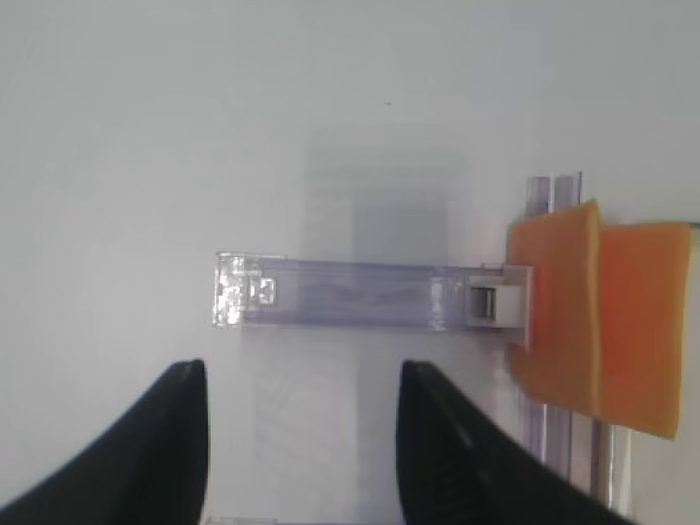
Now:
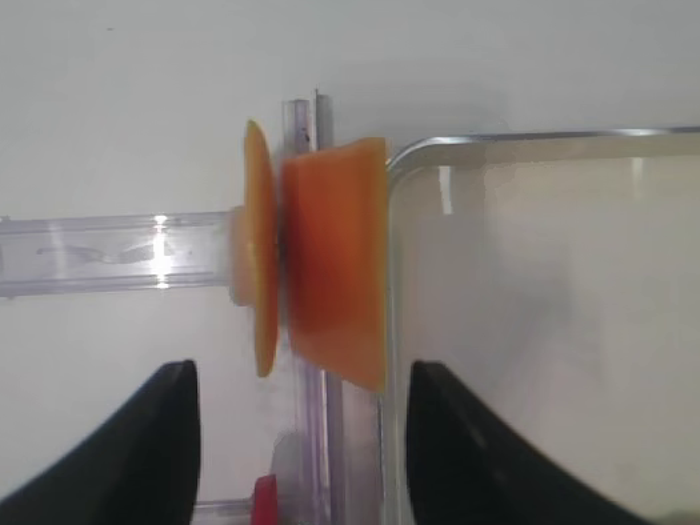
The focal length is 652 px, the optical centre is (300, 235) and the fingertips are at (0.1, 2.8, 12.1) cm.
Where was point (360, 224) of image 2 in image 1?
[667, 291]
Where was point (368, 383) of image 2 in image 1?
[655, 429]
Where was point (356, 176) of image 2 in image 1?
[663, 250]
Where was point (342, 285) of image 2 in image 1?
[632, 341]
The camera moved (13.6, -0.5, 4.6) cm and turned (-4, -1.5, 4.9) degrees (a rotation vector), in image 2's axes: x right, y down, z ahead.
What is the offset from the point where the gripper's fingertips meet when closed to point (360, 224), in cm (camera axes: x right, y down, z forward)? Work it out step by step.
In image 1: (667, 291)
Lens distortion: small
With the camera's turn undone = (667, 291) rotated by (4, 1.5, -4.9) degrees = (691, 213)
Shift in x = 691 − 360 = 331 px
Pixels from centre = 691 − 300 = 391 px
Depth = (focal length × move right − pixels from centre × move ahead) / shift = (652 × 13.6 − 391 × 4.6) / 331 = (8867.2 − 1798.6) / 331 = 7068.6 / 331 = 21.4 cm
Right of the camera = (x − centre x) × depth / focal length = (360 − 300) × 21.4 / 652 = 2.0 cm
Down from the camera = (y − centre y) × depth / focal length = (224 − 235) × 21.4 / 652 = -0.4 cm
Offset = (right, down, depth) − fingertips = (2.0, -0.4, 21.4) − (0.1, 2.8, 12.1) = (1.9, -3.2, 9.3) cm
If I closed now, would that point be between the fingertips? no
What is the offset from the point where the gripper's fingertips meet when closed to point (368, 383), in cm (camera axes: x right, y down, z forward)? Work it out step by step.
In image 1: (655, 429)
Lens distortion: small
With the camera's turn undone = (655, 429) rotated by (4, 1.5, -4.9) degrees = (685, 351)
Shift in x = 685 − 368 = 317 px
Pixels from centre = 685 − 300 = 385 px
Depth = (focal length × move right − pixels from centre × move ahead) / shift = (652 × 13.6 − 385 × 4.6) / 317 = (8867.2 − 1771) / 317 = 7096.2 / 317 = 22.4 cm
Right of the camera = (x − centre x) × depth / focal length = (368 − 300) × 22.4 / 652 = 2.3 cm
Down from the camera = (y − centre y) × depth / focal length = (383 − 235) × 22.4 / 652 = 5.1 cm
Offset = (right, down, depth) − fingertips = (2.3, 5.1, 22.4) − (0.1, 2.8, 12.1) = (2.2, 2.3, 10.3) cm
If I closed now, would that point be between the fingertips? no
